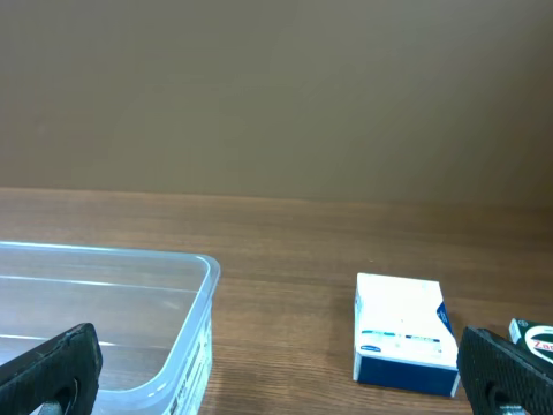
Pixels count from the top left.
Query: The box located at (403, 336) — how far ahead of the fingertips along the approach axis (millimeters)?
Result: About 157 millimeters along the axis.
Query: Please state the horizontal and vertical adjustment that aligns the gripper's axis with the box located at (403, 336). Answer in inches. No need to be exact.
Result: Go 4 inches right and 6 inches down.
